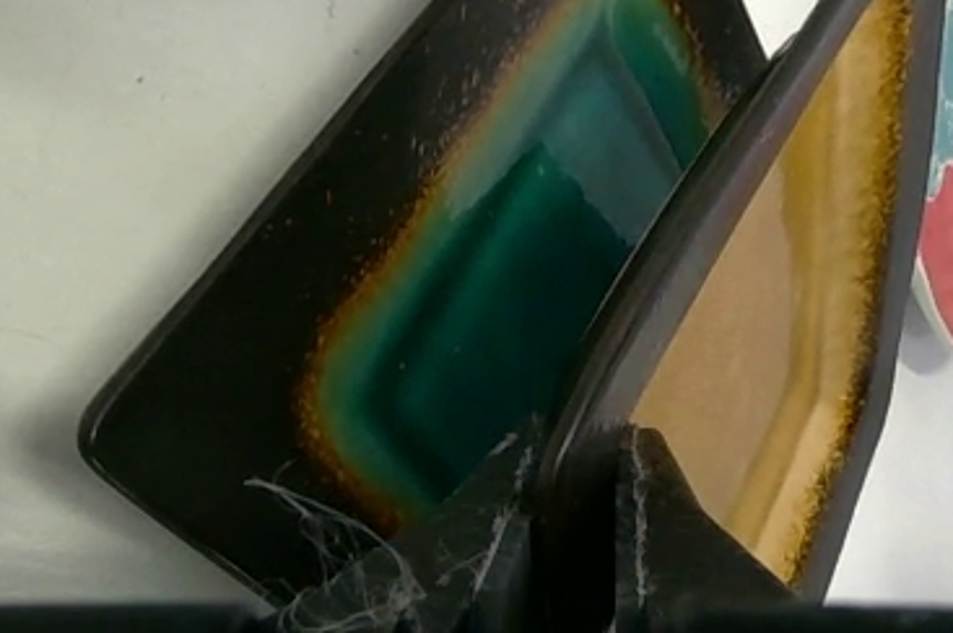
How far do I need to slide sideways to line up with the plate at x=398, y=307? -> 3.6 centimetres to the left, more or less.
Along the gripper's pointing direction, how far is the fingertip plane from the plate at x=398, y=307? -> About 4.1 centimetres along the axis.
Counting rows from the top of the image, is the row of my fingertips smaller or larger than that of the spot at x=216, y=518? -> The row number is smaller for the fingertips.
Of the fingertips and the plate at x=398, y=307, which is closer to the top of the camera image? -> The plate at x=398, y=307 is closer to the top edge than the fingertips.
